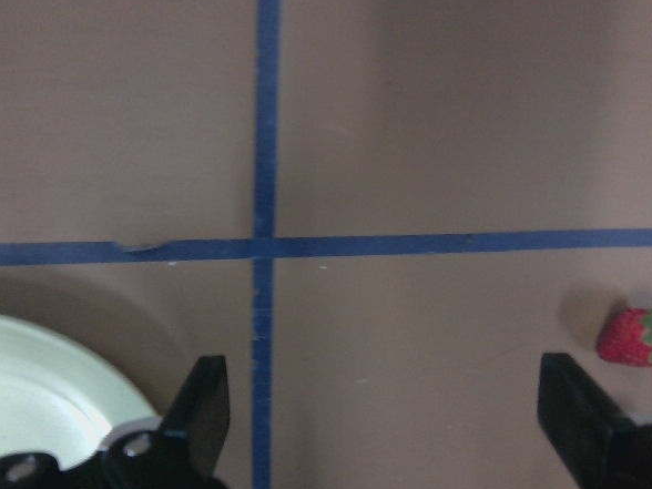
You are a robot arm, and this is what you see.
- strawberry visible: Yes
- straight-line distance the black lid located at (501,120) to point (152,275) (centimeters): Not visible
